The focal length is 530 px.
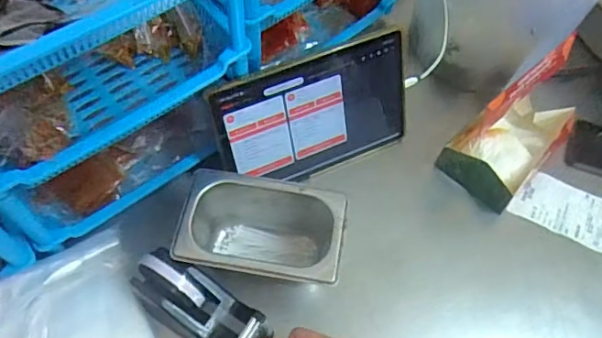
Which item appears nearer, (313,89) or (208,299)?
(208,299)

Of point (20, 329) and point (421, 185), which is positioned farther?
point (421, 185)

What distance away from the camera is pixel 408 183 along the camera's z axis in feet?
2.329

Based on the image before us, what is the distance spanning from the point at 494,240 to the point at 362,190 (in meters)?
0.180

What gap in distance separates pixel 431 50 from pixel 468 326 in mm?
373

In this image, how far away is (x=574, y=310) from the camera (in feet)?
2.043

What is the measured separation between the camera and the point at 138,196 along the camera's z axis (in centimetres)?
65.7

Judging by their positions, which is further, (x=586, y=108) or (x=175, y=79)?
(x=586, y=108)

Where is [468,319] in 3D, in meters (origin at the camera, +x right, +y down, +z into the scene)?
(0.207, 0.186, 0.653)

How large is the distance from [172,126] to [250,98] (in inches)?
5.88

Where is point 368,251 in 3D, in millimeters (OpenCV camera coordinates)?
(87, 106, 681)

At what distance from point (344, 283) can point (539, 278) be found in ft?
0.783

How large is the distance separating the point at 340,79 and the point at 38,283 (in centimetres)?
41.5

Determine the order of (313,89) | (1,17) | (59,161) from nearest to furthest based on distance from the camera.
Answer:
(1,17)
(59,161)
(313,89)

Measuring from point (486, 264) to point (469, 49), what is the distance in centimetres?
29.6

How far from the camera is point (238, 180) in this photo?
604mm

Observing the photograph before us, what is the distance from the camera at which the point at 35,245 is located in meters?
0.587

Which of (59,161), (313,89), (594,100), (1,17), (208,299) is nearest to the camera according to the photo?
(1,17)

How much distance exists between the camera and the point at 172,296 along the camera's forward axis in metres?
0.552

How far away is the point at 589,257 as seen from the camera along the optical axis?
654mm

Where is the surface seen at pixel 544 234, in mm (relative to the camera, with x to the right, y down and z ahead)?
(311, 84, 672)

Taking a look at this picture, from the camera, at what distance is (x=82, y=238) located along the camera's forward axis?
2.040 ft

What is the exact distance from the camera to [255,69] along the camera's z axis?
0.634 meters
